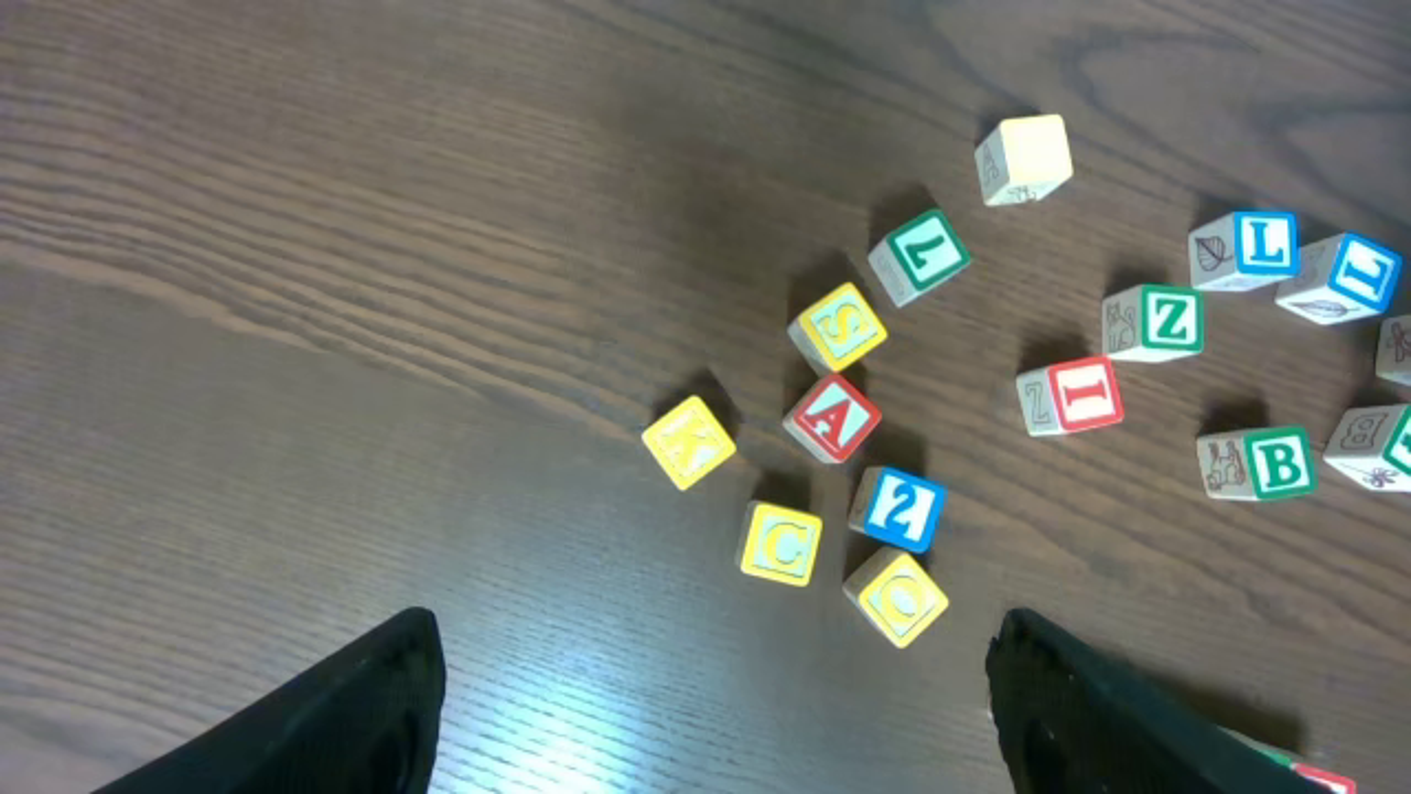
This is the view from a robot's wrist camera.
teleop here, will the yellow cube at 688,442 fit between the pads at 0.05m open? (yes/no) yes
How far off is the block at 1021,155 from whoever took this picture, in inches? 12.8in
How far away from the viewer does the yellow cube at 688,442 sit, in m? 0.305m
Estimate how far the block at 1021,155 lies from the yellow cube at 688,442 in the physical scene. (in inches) 7.9in
